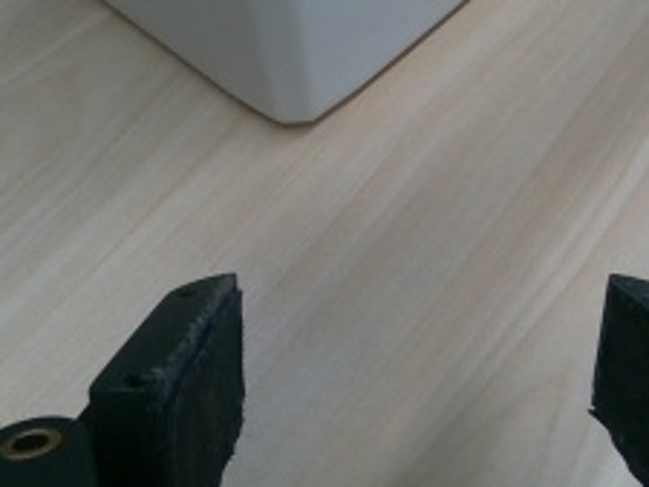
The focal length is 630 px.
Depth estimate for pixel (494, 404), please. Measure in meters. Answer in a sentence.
Measured from the camera, pixel (494, 404) is 0.154m away.

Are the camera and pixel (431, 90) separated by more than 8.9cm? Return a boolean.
True

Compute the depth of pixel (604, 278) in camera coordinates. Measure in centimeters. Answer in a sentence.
Pixel (604, 278) is at a depth of 16.9cm.

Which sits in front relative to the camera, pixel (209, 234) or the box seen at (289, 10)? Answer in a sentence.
Depth-wise, of pixel (209, 234) and the box seen at (289, 10), the nearer is the box seen at (289, 10).

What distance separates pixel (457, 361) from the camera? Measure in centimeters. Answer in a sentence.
The depth of pixel (457, 361) is 16.1cm.

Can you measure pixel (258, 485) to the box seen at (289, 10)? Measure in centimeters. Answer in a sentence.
Between pixel (258, 485) and the box seen at (289, 10), the distance is 11.5cm.

